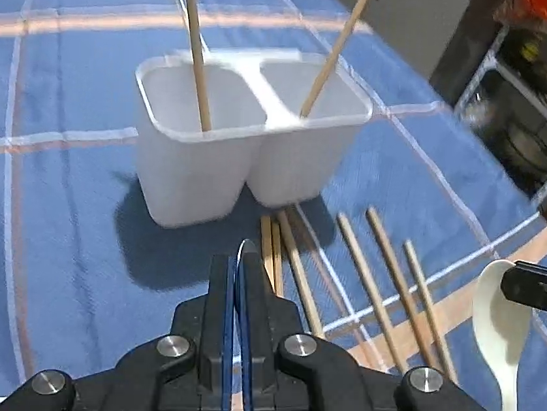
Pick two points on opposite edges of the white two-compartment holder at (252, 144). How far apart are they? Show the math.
Actual size: about 11.5 cm
Opposite edges: (245, 49), (260, 203)
Size in pixels = sqrt((260 - 245)^2 + (203 - 49)^2) = 155 px
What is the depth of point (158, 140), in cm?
21.5
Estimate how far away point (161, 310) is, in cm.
23.1
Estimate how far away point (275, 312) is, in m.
0.091
